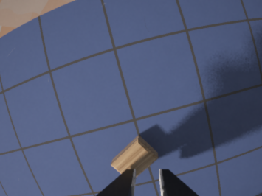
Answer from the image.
range to the block @ column 135, row 156 - 0.123 m
distance from camera to the spot at column 169, row 101 - 0.130 m
sensor-to-spot at column 104, row 180 distance - 0.141 m
lens-to-spot at column 211, row 142 distance - 0.131 m
the spot at column 249, row 5 camera distance - 0.117 m
the spot at column 61, row 157 depth value - 0.142 m
the spot at column 196, row 34 range from camera - 0.123 m
the spot at column 117, row 125 observed depth - 0.135 m
